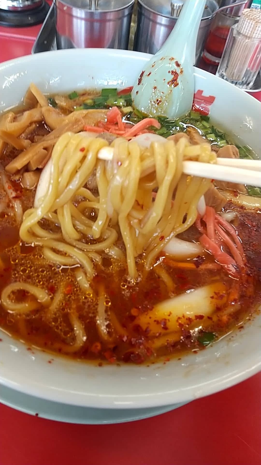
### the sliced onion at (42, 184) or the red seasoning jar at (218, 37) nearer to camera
the sliced onion

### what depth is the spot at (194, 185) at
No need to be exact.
325 mm

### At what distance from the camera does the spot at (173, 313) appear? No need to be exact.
323 mm

